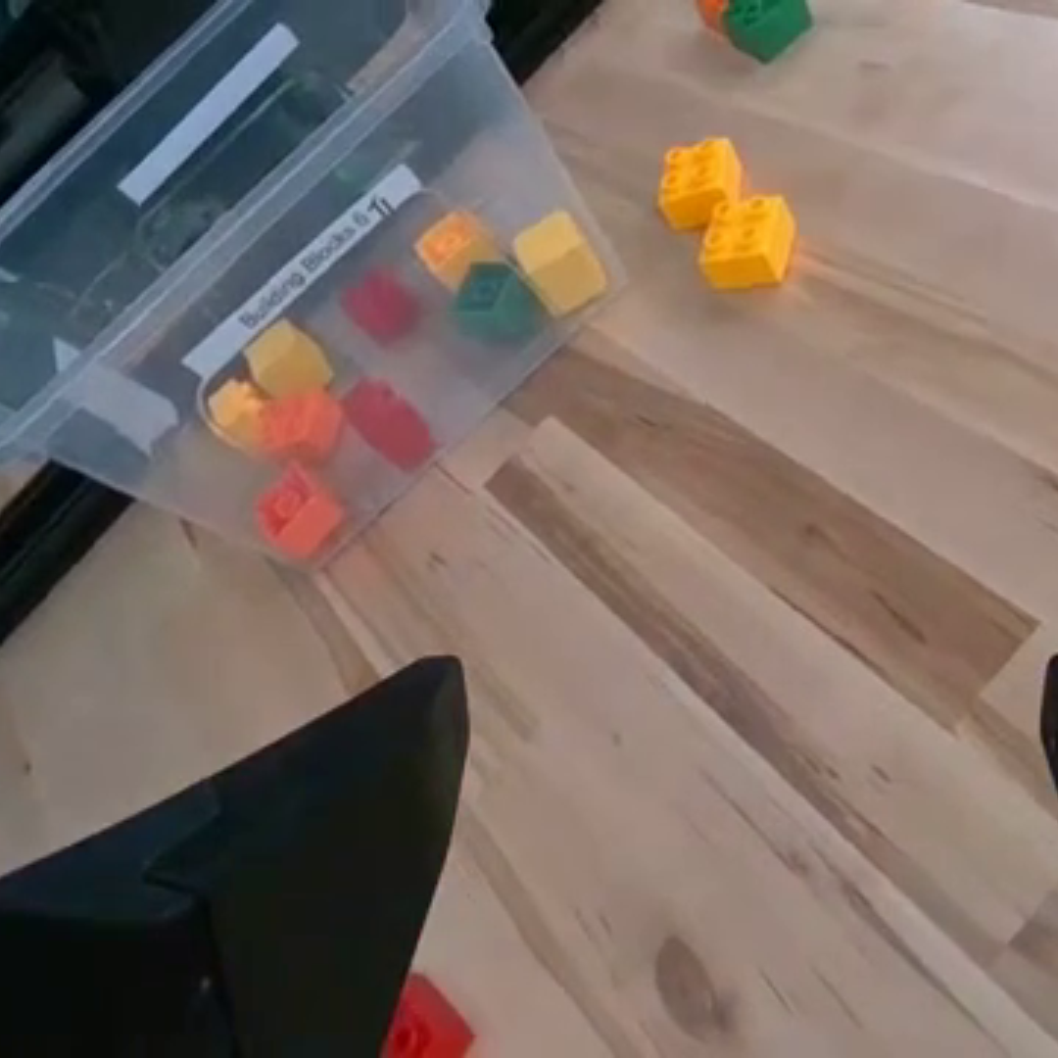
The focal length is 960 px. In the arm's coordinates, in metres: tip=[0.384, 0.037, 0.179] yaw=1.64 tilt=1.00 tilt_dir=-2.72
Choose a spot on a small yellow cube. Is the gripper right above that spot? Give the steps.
Small yellow cube: pixel (556, 260)
Spot straight below the gripper: (1054, 927)
Error right in the picture ≈ -0.143 m
Error up in the picture ≈ 0.272 m
Picture right, in the arm's axes = (cos(yaw), sin(yaw)) = (cos(1.64), sin(1.64)) = (-0.069, 0.998)
Picture up, in the arm's axes = (-sin(yaw), cos(yaw)) = (-0.998, -0.069)
Move = error right * picture right + error up * picture up = -0.143 * (-0.069, 0.998) + 0.272 * (-0.998, -0.069) = (-0.262, -0.161) m
Target = tip + move = (0.384, 0.037) + (-0.262, -0.161) = (0.122, -0.124) m
Length of the move = sqrt((-0.262)^2 + (-0.161)^2) = 0.308 m
Lined up (within 0.02 m)? 0.308 >= 0.02, so no
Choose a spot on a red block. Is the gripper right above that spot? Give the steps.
Red block: pixel (380, 412)
Spot straight below the gripper: (1054, 927)
Error right in the picture ≈ -0.226 m
Error up in the picture ≈ 0.215 m
Picture right, in the arm's axes = (cos(yaw), sin(yaw)) = (cos(1.64), sin(1.64)) = (-0.069, 0.998)
Picture up, in the arm's axes = (-sin(yaw), cos(yaw)) = (-0.998, -0.069)
Move = error right * picture right + error up * picture up = -0.226 * (-0.069, 0.998) + 0.215 * (-0.998, -0.069) = (-0.199, -0.240) m
Target = tip + move = (0.384, 0.037) + (-0.199, -0.240) = (0.185, -0.203) m
Length of the move = sqrt((-0.199)^2 + (-0.240)^2) = 0.312 m
Lined up (within 0.02 m)? 0.312 >= 0.02, so no
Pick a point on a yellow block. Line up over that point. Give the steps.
Yellow block: pixel (753, 224)
Spot straight below the gripper: (1054, 927)
Error right in the picture ≈ -0.061 m
Error up in the picture ≈ 0.275 m
Picture right, in the arm's axes = (cos(yaw), sin(yaw)) = (cos(1.64), sin(1.64)) = (-0.069, 0.998)
Picture up, in the arm's axes = (-sin(yaw), cos(yaw)) = (-0.998, -0.069)
Move = error right * picture right + error up * picture up = -0.061 * (-0.069, 0.998) + 0.275 * (-0.998, -0.069) = (-0.270, -0.080) m
Target = tip + move = (0.384, 0.037) + (-0.270, -0.080) = (0.114, -0.043) m
Length of the move = sqrt((-0.270)^2 + (-0.080)^2) = 0.282 m
Lined up before the move (within 0.02 m)? 0.282 >= 0.02, so no
